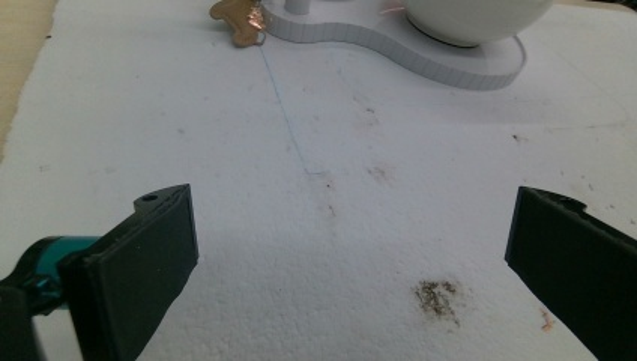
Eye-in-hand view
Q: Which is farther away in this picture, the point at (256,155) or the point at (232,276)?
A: the point at (256,155)
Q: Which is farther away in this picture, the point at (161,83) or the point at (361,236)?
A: the point at (161,83)
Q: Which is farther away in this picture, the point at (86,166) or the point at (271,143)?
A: the point at (271,143)
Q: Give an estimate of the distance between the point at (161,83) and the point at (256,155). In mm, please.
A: about 79 millimetres
